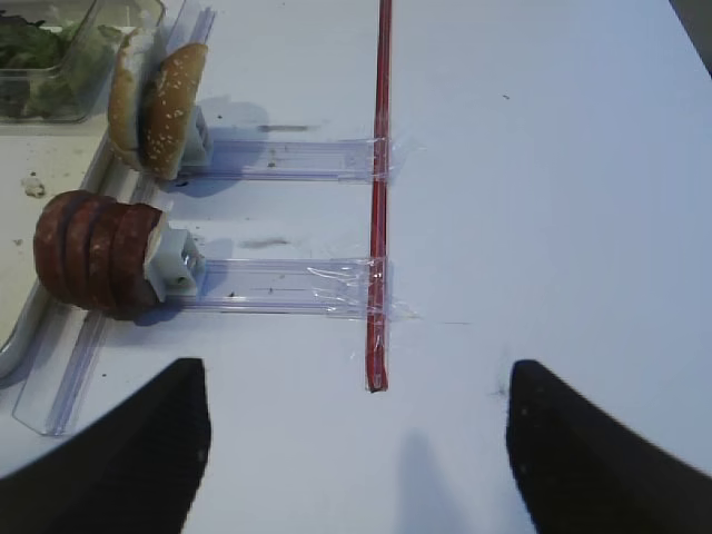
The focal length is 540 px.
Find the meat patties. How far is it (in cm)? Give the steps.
Location: (94, 255)
Opposite edges: (85, 310), (111, 198)
Apparent size = sqrt((111 - 85)^2 + (310 - 198)^2) = 115 px
Actual size ≈ 6.0 cm
Depth = focal length * actual size / apparent size = 540 * 6.0 / 115 = 28.2 cm
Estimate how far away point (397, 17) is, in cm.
48.7
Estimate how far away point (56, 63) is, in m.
0.39
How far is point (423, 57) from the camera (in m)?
0.45
